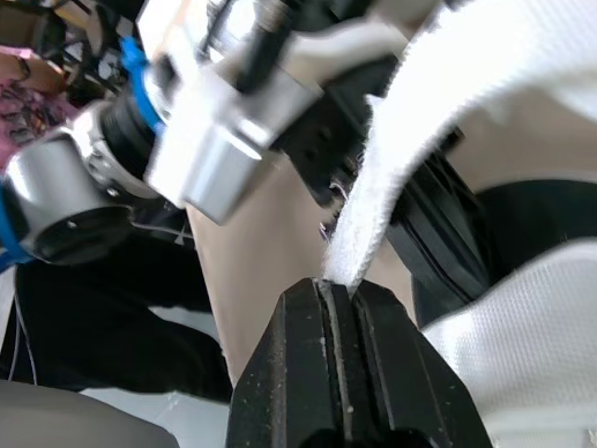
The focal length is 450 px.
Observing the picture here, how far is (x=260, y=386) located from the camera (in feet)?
0.20

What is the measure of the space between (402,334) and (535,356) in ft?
0.17

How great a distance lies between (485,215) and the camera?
154mm

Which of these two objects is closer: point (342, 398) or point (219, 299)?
point (342, 398)

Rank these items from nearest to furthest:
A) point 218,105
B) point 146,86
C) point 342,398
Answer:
point 342,398 < point 218,105 < point 146,86

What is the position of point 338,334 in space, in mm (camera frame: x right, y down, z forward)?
(6, 17, 69)

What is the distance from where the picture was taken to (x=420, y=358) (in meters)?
0.06

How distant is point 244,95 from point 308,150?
3.2cm

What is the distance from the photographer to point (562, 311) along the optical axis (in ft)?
0.35

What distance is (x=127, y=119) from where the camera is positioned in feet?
0.82

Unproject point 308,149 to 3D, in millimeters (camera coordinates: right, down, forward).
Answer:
(3, -26, 158)

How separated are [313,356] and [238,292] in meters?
0.24

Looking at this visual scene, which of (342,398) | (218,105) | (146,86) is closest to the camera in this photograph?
(342,398)

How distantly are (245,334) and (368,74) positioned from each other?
0.608 feet

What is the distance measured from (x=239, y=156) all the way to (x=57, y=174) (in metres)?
0.17

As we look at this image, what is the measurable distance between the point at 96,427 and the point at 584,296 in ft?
0.95

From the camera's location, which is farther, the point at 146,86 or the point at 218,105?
the point at 146,86

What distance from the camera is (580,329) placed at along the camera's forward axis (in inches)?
3.97

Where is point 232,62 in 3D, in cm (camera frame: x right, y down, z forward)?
(-2.0, -4.8, 13.6)

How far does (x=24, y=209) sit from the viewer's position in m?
0.26

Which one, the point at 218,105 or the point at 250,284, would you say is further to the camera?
the point at 250,284

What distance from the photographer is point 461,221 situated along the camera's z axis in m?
0.14

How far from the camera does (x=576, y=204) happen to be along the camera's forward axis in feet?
0.47
